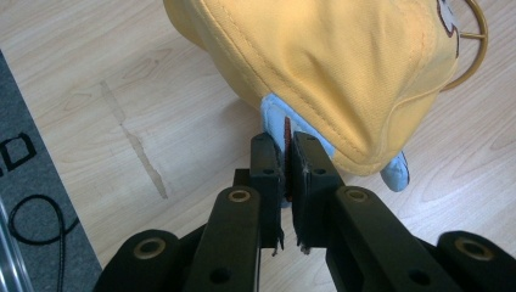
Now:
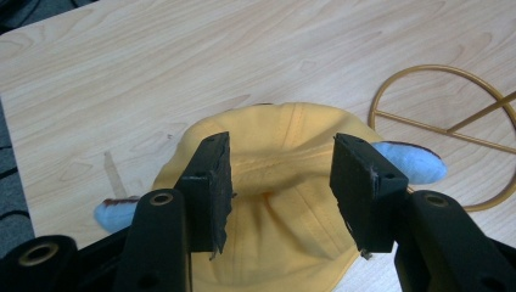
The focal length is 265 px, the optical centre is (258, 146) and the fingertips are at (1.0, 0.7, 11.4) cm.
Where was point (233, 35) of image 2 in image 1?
out of view
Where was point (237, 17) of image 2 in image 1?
out of view
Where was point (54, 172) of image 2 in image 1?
[58, 104]
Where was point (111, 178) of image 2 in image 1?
[113, 111]
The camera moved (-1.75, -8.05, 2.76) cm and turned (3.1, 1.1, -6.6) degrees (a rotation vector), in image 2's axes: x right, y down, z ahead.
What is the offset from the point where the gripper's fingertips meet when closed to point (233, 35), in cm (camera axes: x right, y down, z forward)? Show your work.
Same point in image 1: out of view, so can't triangulate
Estimated depth ~ 30.6 cm
Right of the camera = (x - centre x) * depth / focal length = (233 - 258) * 30.6 / 265 = -2.9 cm
Down from the camera = (y - centre y) * depth / focal length = (35 - 146) * 30.6 / 265 = -12.8 cm
From the fingertips = (right, down, depth) - fingertips = (-2.9, -12.8, 30.6) - (1.0, 0.7, 11.4) = (-3.9, -13.5, 19.2) cm
Is that point where the fingertips would close? no
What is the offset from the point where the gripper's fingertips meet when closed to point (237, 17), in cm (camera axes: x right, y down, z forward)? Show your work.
Same point in image 1: out of view, so can't triangulate
Estimated depth ~ 31.4 cm
Right of the camera = (x - centre x) * depth / focal length = (237 - 258) * 31.4 / 265 = -2.5 cm
Down from the camera = (y - centre y) * depth / focal length = (17 - 146) * 31.4 / 265 = -15.3 cm
From the fingertips = (right, down, depth) - fingertips = (-2.5, -15.3, 31.4) - (1.0, 0.7, 11.4) = (-3.5, -16.0, 20.0) cm
Is that point where the fingertips would close? no
